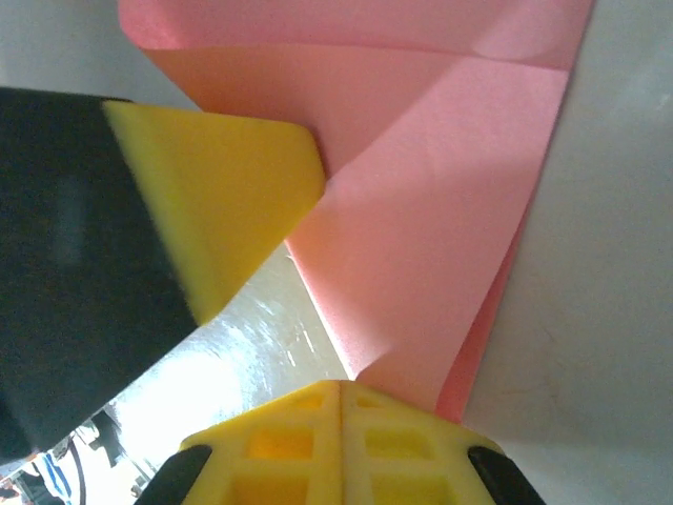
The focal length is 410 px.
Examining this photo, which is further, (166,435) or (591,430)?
(166,435)

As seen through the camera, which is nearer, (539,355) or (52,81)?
(539,355)

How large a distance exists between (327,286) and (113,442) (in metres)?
0.326

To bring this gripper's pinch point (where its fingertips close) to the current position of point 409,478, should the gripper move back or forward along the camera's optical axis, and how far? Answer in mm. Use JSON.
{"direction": "back", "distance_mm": 36}

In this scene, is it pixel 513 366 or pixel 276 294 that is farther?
pixel 276 294

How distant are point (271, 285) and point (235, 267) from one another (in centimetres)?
5.1

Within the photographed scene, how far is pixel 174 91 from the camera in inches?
4.32

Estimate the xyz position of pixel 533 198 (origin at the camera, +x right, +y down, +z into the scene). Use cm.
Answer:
(3.1, -0.8, 6.4)

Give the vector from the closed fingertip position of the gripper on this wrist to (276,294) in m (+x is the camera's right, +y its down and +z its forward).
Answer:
(-0.018, -0.022, 0.022)

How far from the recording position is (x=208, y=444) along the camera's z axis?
0.210ft

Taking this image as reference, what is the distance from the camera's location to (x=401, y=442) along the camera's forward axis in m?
0.072

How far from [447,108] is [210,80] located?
0.058 m

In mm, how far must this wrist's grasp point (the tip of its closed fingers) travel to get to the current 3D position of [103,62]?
122

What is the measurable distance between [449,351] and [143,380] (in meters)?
0.198

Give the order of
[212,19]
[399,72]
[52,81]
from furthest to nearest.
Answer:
[52,81] > [212,19] > [399,72]

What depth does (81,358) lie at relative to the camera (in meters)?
0.053

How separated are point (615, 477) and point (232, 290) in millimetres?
75

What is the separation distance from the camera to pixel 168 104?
0.113m

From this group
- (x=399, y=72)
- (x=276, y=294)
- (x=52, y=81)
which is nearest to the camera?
(x=399, y=72)

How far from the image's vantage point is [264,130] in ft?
0.233

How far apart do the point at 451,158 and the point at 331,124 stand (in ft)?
0.083

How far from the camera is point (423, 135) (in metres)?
0.071

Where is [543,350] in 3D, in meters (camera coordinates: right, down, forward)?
(0.037, 0.017, 0.073)

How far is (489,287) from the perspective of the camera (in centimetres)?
7.4

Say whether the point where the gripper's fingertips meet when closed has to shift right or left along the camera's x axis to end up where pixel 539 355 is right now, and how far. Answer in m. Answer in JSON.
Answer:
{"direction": "right", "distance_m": 0.035}

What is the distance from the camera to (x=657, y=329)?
0.198 ft

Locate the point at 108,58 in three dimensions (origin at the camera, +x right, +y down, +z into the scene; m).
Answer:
(-0.068, -0.058, 0.123)
